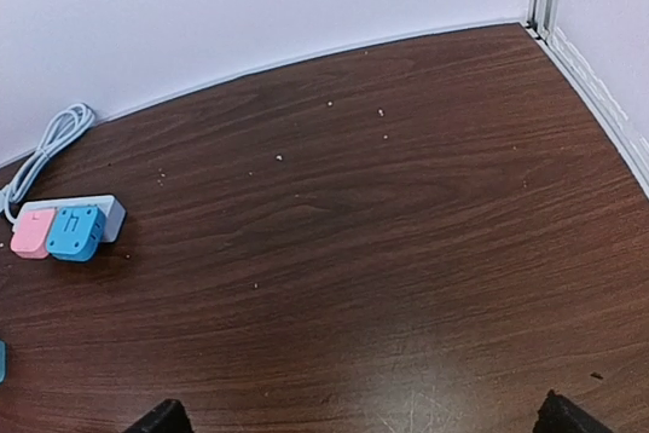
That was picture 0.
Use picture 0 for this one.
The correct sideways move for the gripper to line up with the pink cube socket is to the left.
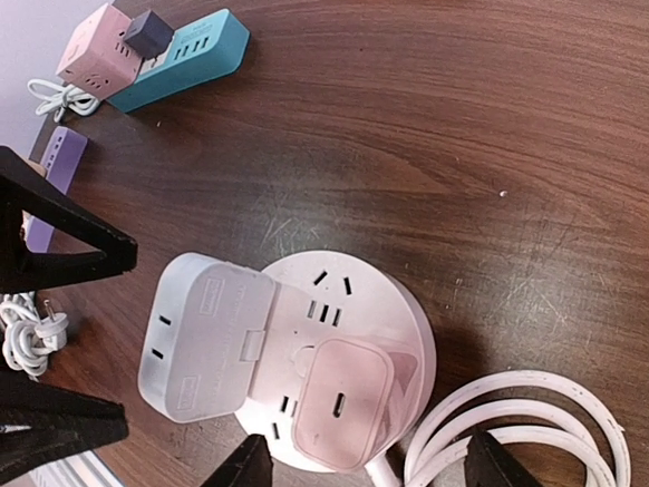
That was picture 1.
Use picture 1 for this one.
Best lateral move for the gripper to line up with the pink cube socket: left.
